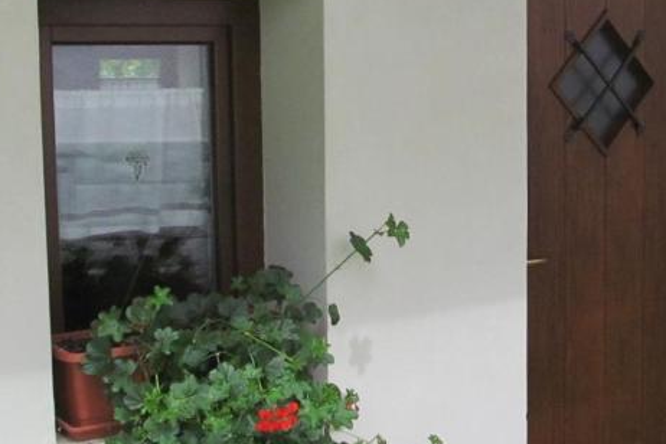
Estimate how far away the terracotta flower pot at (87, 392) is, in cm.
310.2
